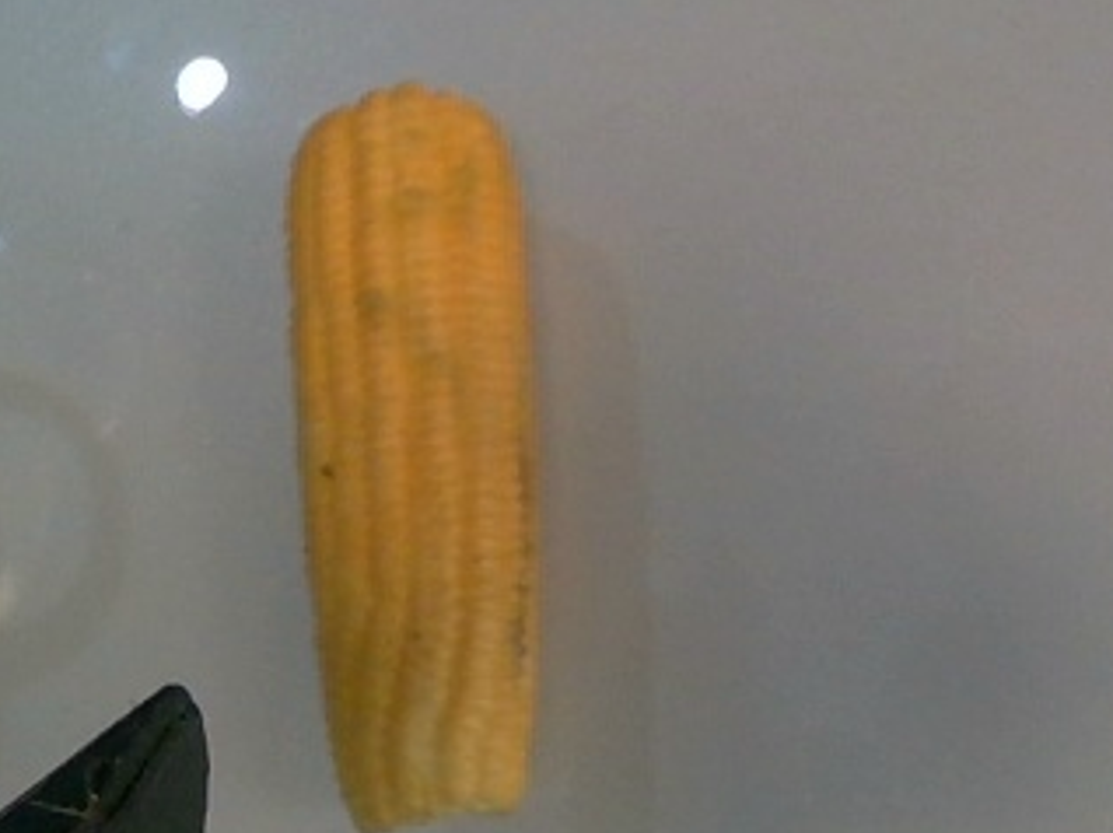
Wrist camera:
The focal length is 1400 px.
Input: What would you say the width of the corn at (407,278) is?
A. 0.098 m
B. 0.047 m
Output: B. 0.047 m
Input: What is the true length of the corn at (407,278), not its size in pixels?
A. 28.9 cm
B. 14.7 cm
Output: B. 14.7 cm
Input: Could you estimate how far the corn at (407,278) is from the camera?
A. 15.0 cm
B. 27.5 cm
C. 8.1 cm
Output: B. 27.5 cm
